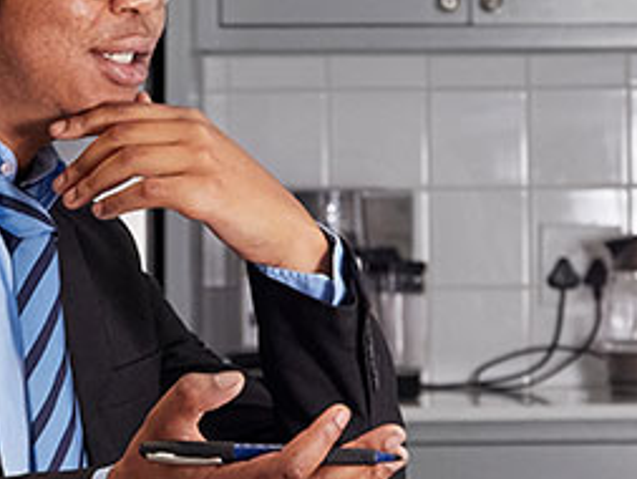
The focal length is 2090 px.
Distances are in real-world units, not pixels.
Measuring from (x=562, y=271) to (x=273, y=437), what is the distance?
1.78 m

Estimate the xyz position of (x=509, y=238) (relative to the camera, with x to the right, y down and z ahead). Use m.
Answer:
(0.33, 0.00, 3.59)

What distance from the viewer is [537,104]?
11.7 ft

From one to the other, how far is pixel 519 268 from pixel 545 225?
86 millimetres

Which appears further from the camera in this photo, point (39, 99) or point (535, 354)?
point (535, 354)

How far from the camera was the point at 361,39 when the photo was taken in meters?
3.27

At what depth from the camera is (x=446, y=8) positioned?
326 cm

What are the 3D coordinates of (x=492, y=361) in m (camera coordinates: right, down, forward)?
(0.30, 0.21, 3.58)

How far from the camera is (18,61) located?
160 cm

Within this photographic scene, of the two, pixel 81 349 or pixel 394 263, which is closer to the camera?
pixel 81 349

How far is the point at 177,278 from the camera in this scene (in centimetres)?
313

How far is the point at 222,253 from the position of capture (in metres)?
3.58

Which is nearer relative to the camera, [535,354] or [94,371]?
[94,371]

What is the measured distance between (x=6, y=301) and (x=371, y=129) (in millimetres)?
1996

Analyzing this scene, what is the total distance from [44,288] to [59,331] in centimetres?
4

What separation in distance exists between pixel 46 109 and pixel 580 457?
1664 mm

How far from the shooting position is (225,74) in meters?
3.56

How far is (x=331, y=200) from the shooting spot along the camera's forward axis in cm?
350

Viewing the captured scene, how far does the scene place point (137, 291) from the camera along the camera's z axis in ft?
5.97

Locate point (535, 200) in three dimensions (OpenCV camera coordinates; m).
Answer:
(0.37, -0.07, 3.58)

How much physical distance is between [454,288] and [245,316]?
1.20 ft
